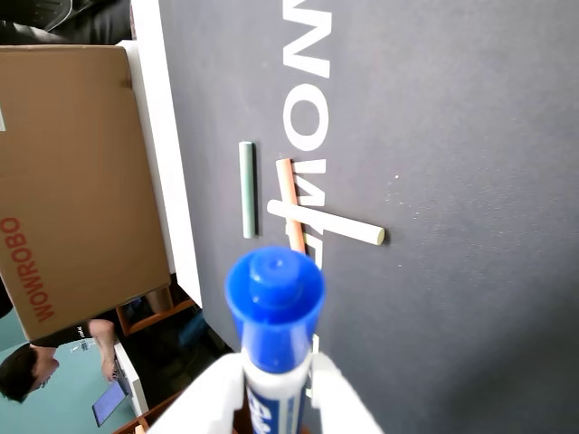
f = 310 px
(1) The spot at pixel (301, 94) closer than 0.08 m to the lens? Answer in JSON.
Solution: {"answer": false}
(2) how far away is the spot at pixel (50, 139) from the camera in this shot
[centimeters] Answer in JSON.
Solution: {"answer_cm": 38.4}
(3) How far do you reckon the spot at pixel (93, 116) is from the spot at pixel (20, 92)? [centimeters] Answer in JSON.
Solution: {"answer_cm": 8.0}
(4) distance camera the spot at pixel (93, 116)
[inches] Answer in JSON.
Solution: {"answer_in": 16.3}
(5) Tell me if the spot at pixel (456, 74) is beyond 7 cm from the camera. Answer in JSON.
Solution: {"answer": true}
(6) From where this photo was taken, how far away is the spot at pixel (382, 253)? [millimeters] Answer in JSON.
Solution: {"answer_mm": 175}
